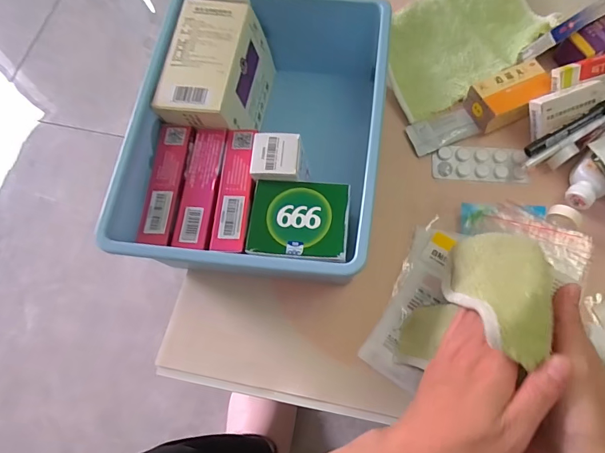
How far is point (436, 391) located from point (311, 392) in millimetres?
178

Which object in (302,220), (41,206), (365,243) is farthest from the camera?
(41,206)

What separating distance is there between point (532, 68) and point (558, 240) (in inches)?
8.72

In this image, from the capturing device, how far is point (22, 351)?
82.0 cm

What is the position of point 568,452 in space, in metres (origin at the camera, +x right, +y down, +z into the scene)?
(0.159, 0.136, 0.215)

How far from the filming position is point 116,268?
2.764 ft

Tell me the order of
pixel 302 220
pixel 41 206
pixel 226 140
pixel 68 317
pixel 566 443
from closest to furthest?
1. pixel 566 443
2. pixel 302 220
3. pixel 226 140
4. pixel 68 317
5. pixel 41 206

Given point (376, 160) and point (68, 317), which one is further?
point (68, 317)

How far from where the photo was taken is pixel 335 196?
0.381 meters

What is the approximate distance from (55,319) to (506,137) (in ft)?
2.799

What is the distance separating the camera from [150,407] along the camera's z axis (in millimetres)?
769

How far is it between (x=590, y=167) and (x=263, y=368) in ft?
1.374

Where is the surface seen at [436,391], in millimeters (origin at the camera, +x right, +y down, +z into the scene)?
(91, 112, 258)

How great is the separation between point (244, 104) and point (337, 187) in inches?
5.98

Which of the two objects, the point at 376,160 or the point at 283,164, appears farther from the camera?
the point at 283,164

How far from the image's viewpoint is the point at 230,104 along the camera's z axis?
431mm

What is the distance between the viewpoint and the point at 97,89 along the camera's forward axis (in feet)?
3.723

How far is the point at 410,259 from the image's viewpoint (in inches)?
16.92

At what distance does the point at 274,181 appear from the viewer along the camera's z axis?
394 millimetres

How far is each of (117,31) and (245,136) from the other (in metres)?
0.930

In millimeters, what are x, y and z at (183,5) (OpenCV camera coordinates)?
(-122, -234, 464)

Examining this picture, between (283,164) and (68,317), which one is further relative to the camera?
(68,317)

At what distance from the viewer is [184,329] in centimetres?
43.7
